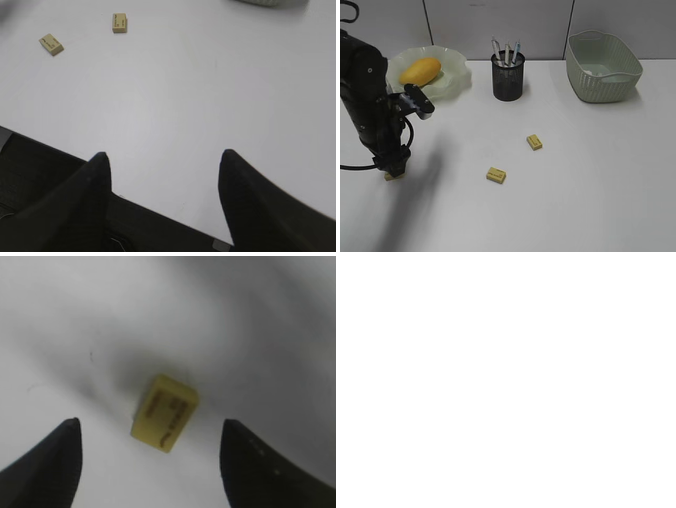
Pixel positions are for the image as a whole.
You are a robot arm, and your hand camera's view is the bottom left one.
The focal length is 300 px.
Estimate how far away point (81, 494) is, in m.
0.182
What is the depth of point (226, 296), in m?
0.129
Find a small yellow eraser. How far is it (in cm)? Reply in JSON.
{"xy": [165, 413], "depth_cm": 14.3}
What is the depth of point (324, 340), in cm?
13.2
